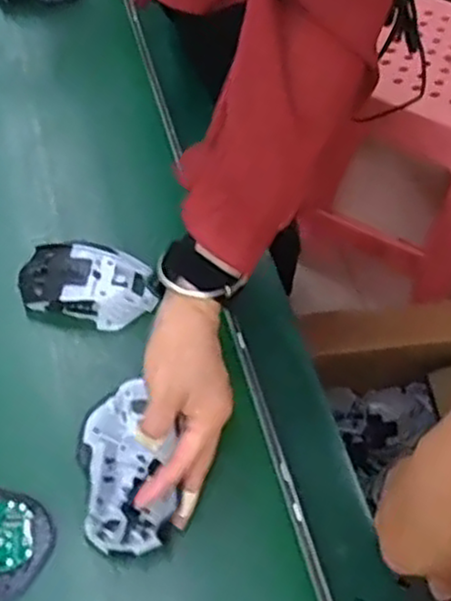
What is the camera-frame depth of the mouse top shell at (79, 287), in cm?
60.7
